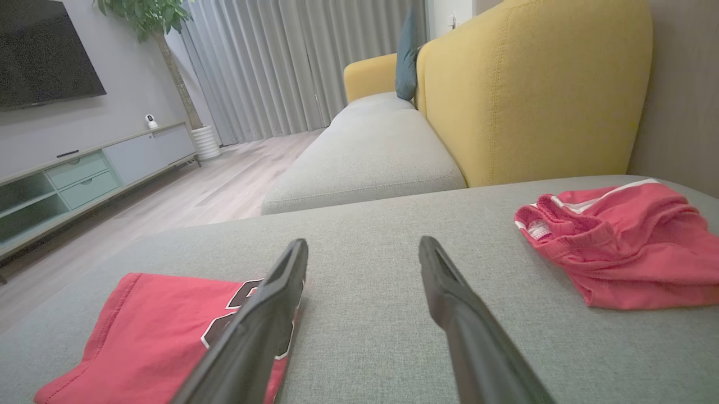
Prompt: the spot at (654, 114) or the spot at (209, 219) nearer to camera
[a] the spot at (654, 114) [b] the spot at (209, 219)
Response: [a]

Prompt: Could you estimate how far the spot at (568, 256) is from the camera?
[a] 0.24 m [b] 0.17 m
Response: [a]

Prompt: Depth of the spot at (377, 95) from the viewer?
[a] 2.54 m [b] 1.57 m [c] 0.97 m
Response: [a]

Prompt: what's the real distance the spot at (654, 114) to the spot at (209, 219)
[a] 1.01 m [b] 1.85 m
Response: [b]

